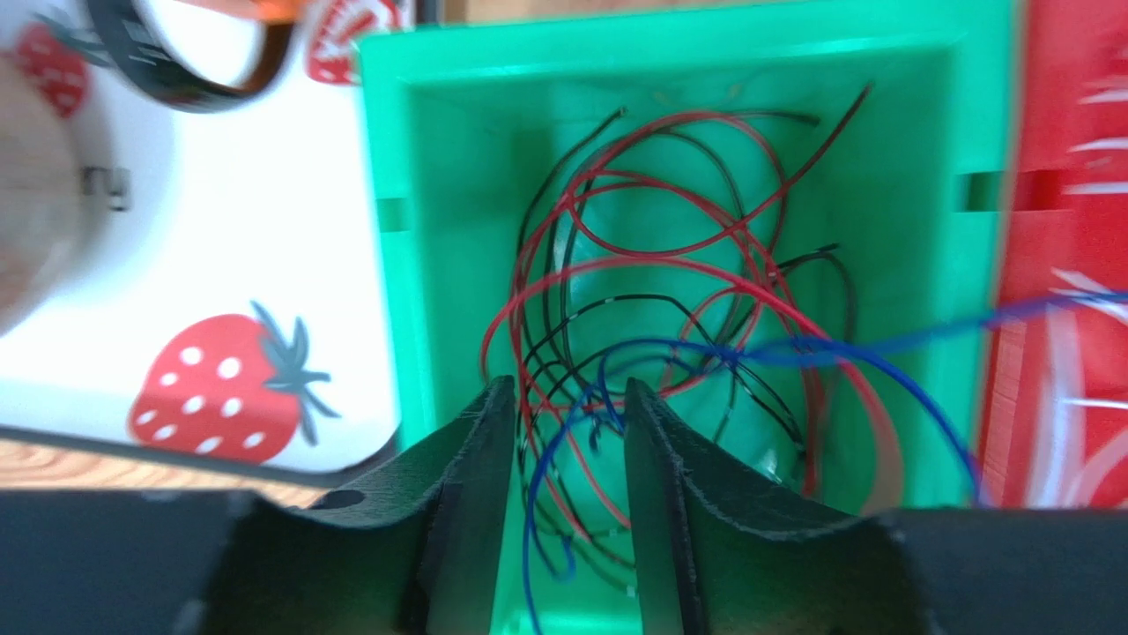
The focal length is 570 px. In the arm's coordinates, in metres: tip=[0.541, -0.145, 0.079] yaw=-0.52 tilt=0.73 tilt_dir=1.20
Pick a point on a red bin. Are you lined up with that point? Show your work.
Red bin: pixel (1059, 132)
Going straight down, the gripper lands at: (588, 358)
Offset right in the image ≈ 0.089 m
Offset up in the image ≈ 0.060 m
Image right, in the arm's axes = (cos(yaw), sin(yaw)) = (cos(-0.52), sin(-0.52)) = (0.868, -0.497)
Image up, in the arm's axes = (-sin(yaw), cos(yaw)) = (0.497, 0.868)
Move = offset right × image right + offset up × image up = 0.089 × (0.868, -0.497) + 0.060 × (0.497, 0.868) = (0.107, 0.008) m
Goal = tip + move = (0.541, -0.145) + (0.107, 0.008) = (0.648, -0.137) m
Length of the move = √(0.107² + 0.008²) = 0.107 m
Lined up (within 0.02 m)? 0.107 ≥ 0.02, so no
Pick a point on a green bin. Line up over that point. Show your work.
Green bin: pixel (397, 265)
Going straight down, the gripper lands at: (588, 358)
Offset right in the image ≈ -0.033 m
Offset up in the image ≈ 0.035 m
Image right, in the arm's axes = (cos(yaw), sin(yaw)) = (cos(-0.52), sin(-0.52)) = (0.868, -0.497)
Image up, in the arm's axes = (-sin(yaw), cos(yaw)) = (0.497, 0.868)
Move = offset right × image right + offset up × image up = -0.033 × (0.868, -0.497) + 0.035 × (0.497, 0.868) = (-0.011, 0.047) m
Goal = tip + move = (0.541, -0.145) + (-0.011, 0.047) = (0.530, -0.098) m
Length of the move = √((-0.011)² + 0.047²) = 0.048 m
Lined up to begin with (within 0.02 m)? 0.048 ≥ 0.02, so no
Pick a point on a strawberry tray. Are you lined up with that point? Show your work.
Strawberry tray: pixel (265, 265)
Going straight down, the gripper lands at: (588, 358)
Offset right in the image ≈ -0.121 m
Offset up in the image ≈ 0.030 m
Image right, in the arm's axes = (cos(yaw), sin(yaw)) = (cos(-0.52), sin(-0.52)) = (0.868, -0.497)
Image up, in the arm's axes = (-sin(yaw), cos(yaw)) = (0.497, 0.868)
Move = offset right × image right + offset up × image up = -0.121 × (0.868, -0.497) + 0.030 × (0.497, 0.868) = (-0.090, 0.086) m
Goal = tip + move = (0.541, -0.145) + (-0.090, 0.086) = (0.451, -0.059) m
Length of the move = √((-0.090)² + 0.086²) = 0.124 m
Lined up (within 0.02 m)? 0.124 ≥ 0.02, so no
